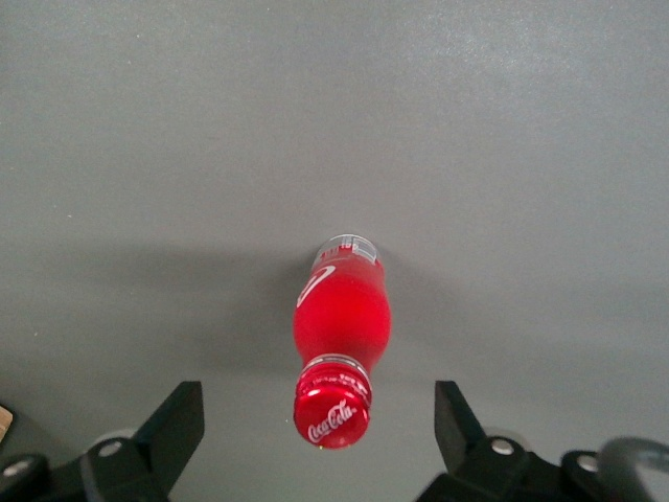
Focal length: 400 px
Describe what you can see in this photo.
A red Coca-Cola bottle with a red cap stands on a plain grey surface, seen from above. Two black gripper fingers reach in from the bottom corners, and a small tan object is partly visible at the left edge. Soft shadows spread out on either side of the bottle.
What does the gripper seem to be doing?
It seems to be lining up to pick up the item between its fingers.
Give me the range from the camera to pixel (237, 84).
approx. 0.283 metres
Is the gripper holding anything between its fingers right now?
No, its fingers are open.
